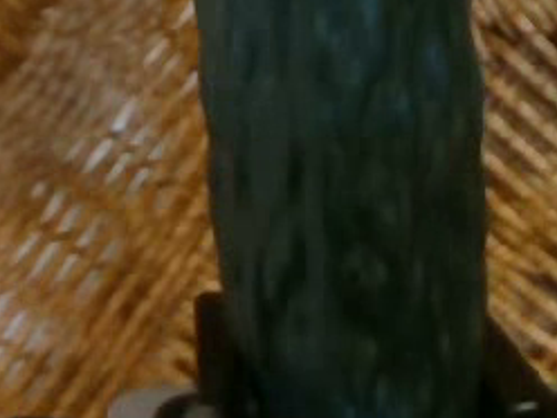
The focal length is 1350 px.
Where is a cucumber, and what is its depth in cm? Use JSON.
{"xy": [342, 86], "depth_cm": 13.6}
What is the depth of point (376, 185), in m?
0.14
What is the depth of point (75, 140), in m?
0.24
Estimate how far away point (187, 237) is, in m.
0.25
